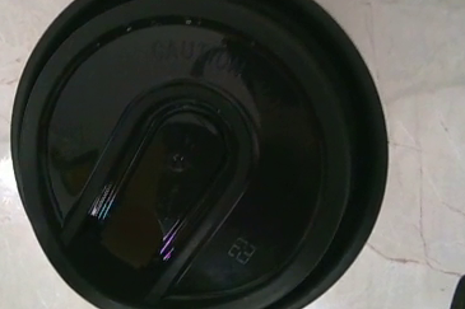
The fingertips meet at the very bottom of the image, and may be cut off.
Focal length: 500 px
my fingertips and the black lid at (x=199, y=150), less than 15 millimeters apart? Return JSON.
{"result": false}
